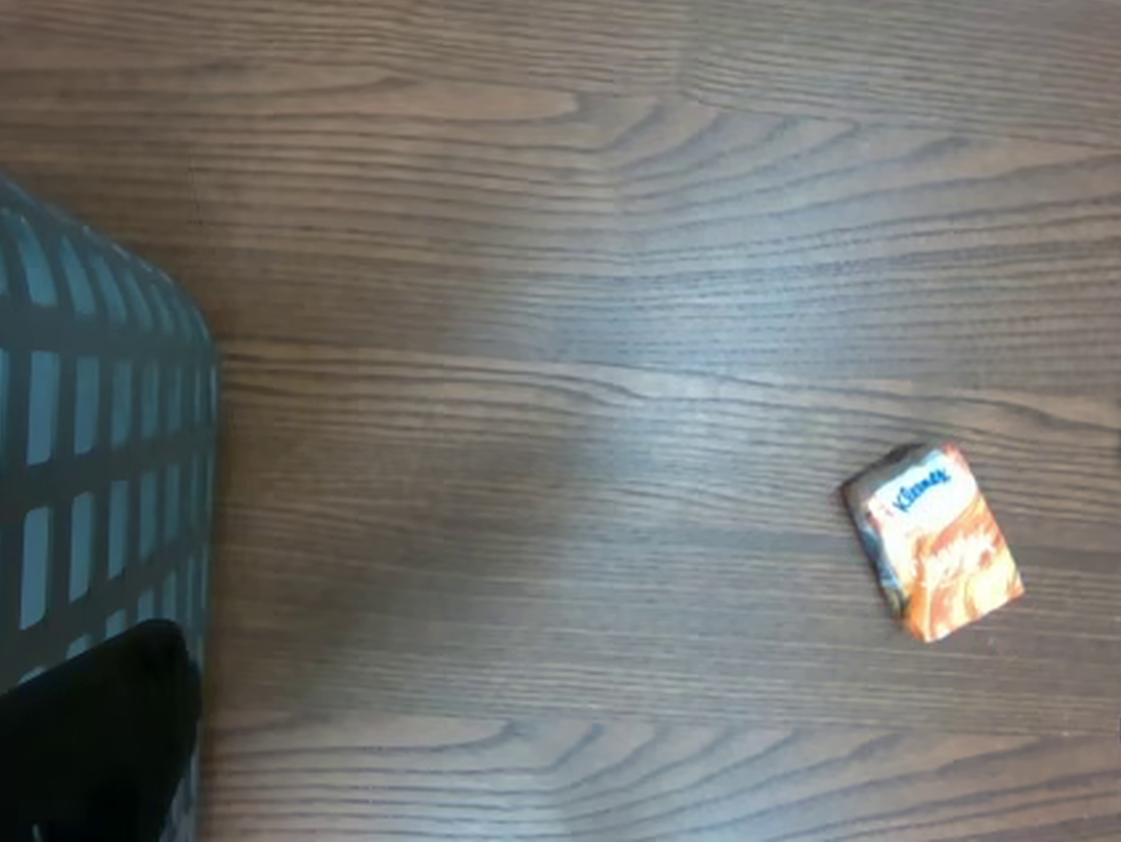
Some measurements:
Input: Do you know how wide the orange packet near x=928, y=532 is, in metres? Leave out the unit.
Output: 0.054
